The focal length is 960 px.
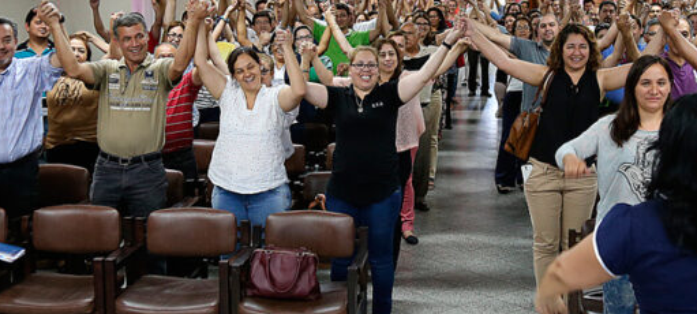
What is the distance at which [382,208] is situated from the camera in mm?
5014

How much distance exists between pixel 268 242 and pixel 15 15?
5505 mm

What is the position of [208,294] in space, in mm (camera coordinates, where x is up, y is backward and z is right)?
(-637, -4576, -644)

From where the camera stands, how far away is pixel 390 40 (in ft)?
19.2

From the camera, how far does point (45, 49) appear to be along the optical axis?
22.6 ft

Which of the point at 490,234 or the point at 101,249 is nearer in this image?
the point at 101,249

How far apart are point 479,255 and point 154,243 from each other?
2.70 m

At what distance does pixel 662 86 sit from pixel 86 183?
366 centimetres

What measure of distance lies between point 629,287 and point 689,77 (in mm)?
1861

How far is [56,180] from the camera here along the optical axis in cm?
599

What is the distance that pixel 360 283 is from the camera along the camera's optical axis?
4567 millimetres

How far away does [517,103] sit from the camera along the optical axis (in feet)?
29.0

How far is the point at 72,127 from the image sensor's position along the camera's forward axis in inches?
265

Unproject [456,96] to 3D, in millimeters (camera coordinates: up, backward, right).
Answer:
(1137, -17817, 2020)

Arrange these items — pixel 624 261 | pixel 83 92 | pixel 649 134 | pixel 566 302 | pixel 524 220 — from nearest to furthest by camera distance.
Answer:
1. pixel 624 261
2. pixel 649 134
3. pixel 566 302
4. pixel 83 92
5. pixel 524 220

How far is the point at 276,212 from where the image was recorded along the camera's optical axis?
5.04m

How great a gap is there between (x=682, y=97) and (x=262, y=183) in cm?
316

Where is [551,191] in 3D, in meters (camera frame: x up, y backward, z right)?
(-0.17, -4.72, 1.02)

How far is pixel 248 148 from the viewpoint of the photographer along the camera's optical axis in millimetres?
4990

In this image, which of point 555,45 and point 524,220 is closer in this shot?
point 555,45

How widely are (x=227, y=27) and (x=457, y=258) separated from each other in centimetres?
296

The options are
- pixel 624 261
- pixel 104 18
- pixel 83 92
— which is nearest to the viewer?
pixel 624 261

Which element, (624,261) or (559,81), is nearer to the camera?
(624,261)
